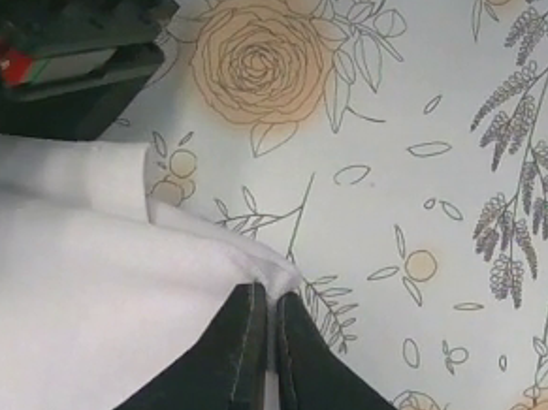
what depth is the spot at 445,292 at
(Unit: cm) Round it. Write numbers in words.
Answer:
twenty-two centimetres
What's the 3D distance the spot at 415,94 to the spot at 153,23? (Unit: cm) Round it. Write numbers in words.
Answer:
nine centimetres
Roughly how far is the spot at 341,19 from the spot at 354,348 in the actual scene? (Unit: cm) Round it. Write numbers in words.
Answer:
ten centimetres
